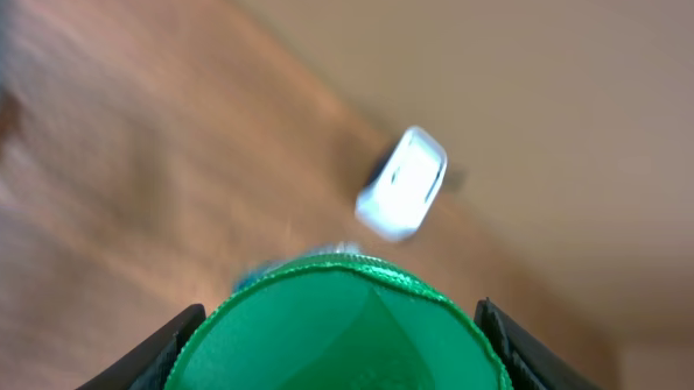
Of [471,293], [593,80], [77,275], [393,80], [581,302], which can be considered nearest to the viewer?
[77,275]

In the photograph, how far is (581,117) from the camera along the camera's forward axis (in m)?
0.502

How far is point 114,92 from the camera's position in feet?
1.314

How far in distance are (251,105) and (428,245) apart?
0.350 meters

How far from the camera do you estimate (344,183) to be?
0.554 metres

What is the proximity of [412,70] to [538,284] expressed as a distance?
530 millimetres

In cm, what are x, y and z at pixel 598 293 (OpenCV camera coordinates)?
(53.4, 21.0, 80.3)

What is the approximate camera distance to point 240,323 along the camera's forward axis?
0.074 metres

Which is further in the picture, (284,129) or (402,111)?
(402,111)

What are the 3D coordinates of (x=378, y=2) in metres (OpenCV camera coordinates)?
(0.040, -0.247, 0.480)

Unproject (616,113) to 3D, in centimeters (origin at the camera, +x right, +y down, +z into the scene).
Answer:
(34.4, -10.4, 48.1)

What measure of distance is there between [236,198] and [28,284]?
205mm

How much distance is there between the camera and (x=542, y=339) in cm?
73.1

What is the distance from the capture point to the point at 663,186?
54.3 cm

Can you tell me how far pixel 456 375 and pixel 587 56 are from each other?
49.2cm

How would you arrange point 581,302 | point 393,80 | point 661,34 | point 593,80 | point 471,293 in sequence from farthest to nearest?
point 581,302, point 471,293, point 393,80, point 593,80, point 661,34

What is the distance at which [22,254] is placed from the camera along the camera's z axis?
0.316 m

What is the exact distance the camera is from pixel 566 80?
1.545 feet

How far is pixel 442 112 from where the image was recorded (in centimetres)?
57.7

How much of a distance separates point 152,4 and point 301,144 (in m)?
0.253

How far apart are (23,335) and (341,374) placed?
1.173 feet

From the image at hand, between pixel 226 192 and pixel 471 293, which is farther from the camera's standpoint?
pixel 471 293

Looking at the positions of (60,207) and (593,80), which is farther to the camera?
(593,80)
